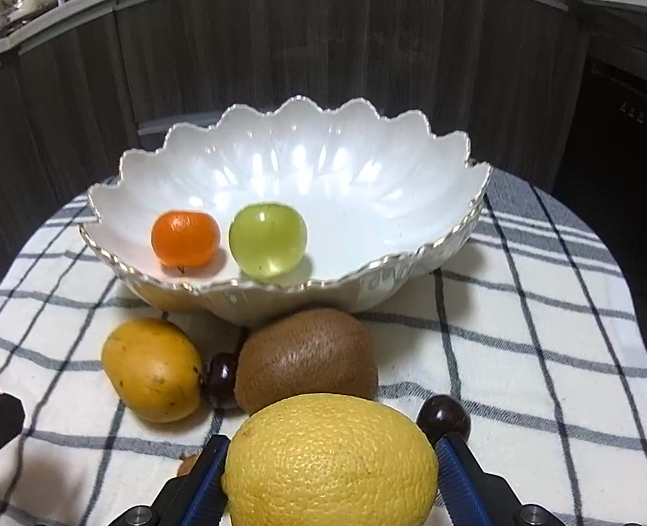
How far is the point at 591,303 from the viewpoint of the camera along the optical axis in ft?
0.756

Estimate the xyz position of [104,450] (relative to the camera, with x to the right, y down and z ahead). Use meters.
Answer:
(-0.115, 0.090, 0.153)

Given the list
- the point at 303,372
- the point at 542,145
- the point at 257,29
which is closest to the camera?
the point at 303,372

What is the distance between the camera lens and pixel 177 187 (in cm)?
31.6

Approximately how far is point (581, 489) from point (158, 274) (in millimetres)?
276

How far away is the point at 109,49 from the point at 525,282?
0.941 meters

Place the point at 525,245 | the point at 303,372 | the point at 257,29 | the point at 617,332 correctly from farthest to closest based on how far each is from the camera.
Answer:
the point at 257,29 → the point at 525,245 → the point at 617,332 → the point at 303,372

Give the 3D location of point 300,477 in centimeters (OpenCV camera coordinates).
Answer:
(-0.6, 4.9, 7.8)

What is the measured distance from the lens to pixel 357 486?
0.077 metres

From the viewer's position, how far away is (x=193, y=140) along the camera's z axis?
13.20 inches

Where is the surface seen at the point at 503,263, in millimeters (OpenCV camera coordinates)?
(135, -4, 264)

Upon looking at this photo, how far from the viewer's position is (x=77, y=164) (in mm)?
883

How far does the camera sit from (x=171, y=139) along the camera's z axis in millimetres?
324

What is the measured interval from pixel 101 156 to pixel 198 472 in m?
1.027

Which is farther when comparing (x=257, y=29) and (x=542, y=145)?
(x=542, y=145)

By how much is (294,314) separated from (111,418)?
118 mm

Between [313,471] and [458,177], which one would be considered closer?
[313,471]

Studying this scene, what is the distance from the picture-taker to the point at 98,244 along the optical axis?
0.644 feet

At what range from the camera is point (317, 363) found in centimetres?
14.4

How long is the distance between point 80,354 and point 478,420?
0.241m

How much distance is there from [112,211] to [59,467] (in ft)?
0.584

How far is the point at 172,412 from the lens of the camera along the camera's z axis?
0.155m

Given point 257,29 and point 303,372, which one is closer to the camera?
point 303,372
